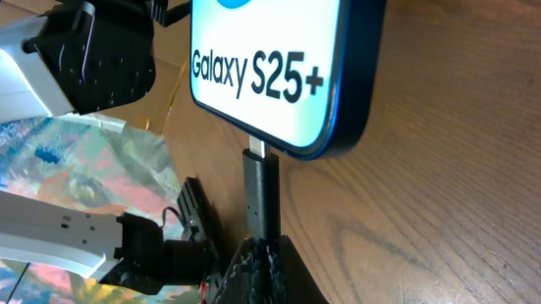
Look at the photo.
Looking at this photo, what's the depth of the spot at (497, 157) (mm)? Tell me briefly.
The distance from the camera to the spot at (497, 157) is 221 mm.
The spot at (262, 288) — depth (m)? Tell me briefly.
The spot at (262, 288) sits 0.071 m from the camera.
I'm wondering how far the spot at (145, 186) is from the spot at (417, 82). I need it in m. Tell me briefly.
A string stretched from the spot at (417, 82) to the spot at (145, 186) would measure 0.931 m.
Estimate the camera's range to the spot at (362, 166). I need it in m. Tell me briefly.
The depth of the spot at (362, 166) is 0.311 m.
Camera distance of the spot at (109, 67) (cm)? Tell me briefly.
The spot at (109, 67) sits 19.9 cm from the camera.
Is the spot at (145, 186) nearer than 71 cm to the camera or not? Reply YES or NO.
NO
